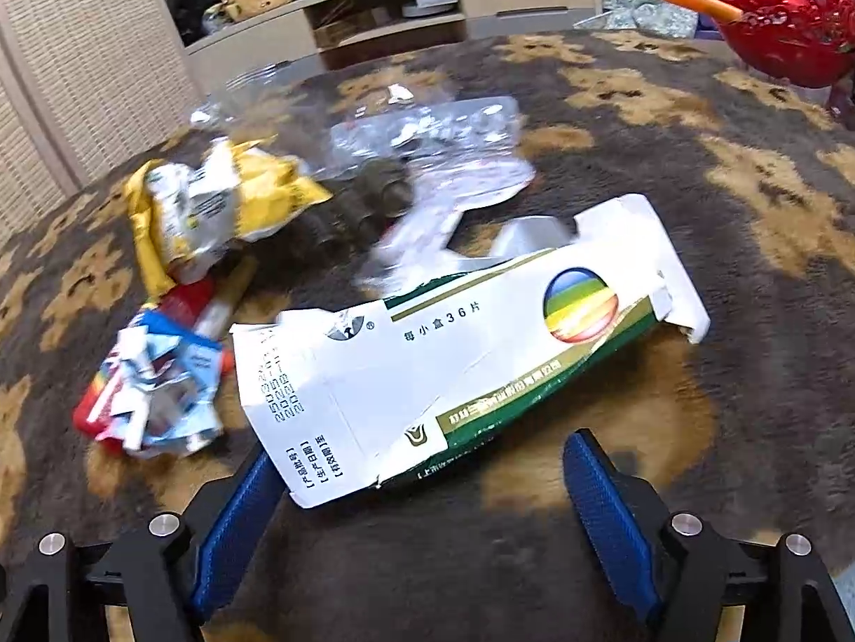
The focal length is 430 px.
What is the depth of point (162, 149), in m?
0.42
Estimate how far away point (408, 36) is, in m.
1.28
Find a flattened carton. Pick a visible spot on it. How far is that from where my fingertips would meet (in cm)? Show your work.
Where the fingertips would meet: pixel (427, 446), depth ≈ 12.9 cm
Flattened carton: pixel (465, 357), depth ≈ 10.8 cm
Ahead = object depth − fingertip depth = 10.8 − 12.9 = -2.1 cm
Right of the fingertips ≈ 0.9 cm
Down from the fingertips ≈ -2.9 cm
Straight-line distance = √(ahead² + right² + down²) = √((-2.1)² + 0.9² + (-2.9)²) = 3.7 cm
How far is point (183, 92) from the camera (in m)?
0.84
